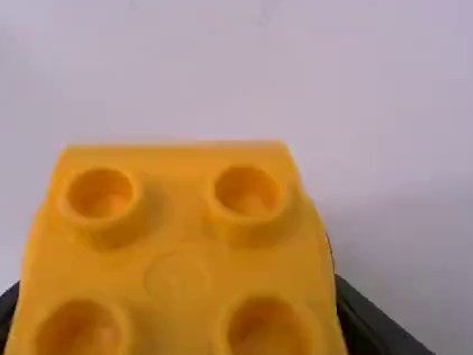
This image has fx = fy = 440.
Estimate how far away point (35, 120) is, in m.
0.193
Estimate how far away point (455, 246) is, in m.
0.109
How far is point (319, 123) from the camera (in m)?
0.138
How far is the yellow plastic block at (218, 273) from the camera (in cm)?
6.6
